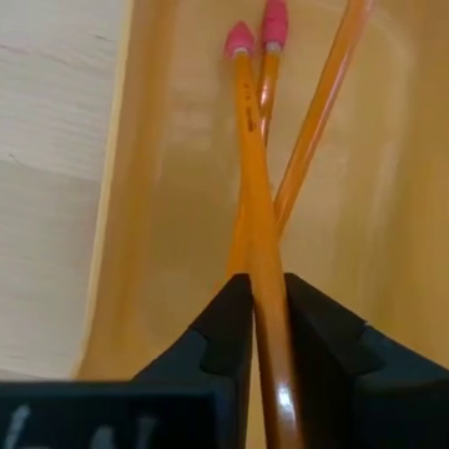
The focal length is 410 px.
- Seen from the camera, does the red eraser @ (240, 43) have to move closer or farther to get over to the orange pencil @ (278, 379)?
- closer
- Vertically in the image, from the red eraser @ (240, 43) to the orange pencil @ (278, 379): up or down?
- down
